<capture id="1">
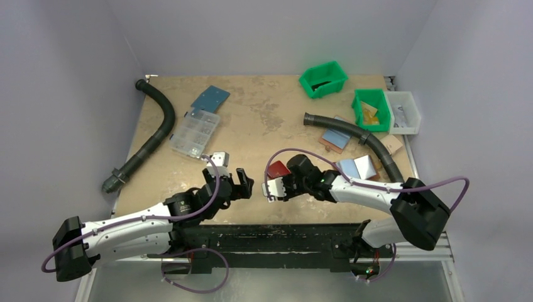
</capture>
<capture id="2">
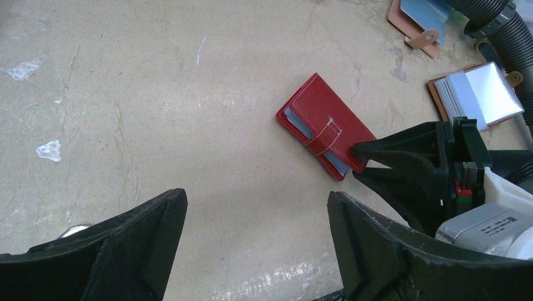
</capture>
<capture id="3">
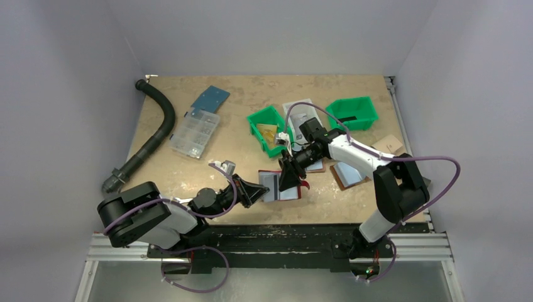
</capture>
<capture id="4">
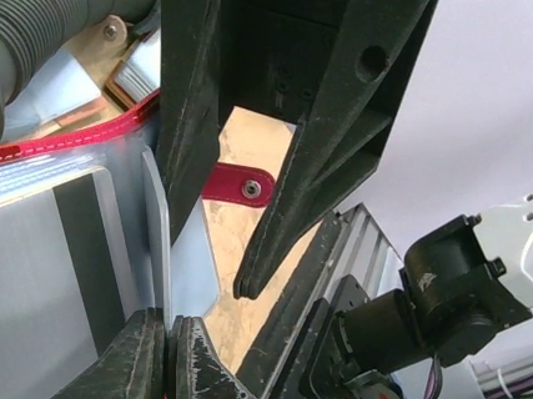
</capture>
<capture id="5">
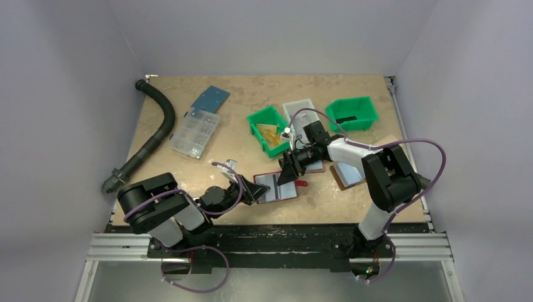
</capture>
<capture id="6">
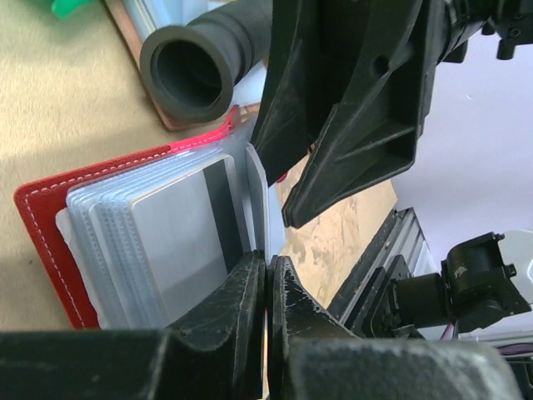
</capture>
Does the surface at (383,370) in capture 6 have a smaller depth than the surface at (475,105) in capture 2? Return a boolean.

true

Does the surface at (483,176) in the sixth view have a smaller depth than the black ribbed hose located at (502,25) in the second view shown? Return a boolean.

false

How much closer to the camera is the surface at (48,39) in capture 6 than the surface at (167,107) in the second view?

5.8 cm

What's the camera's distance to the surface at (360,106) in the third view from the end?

~16.3 cm

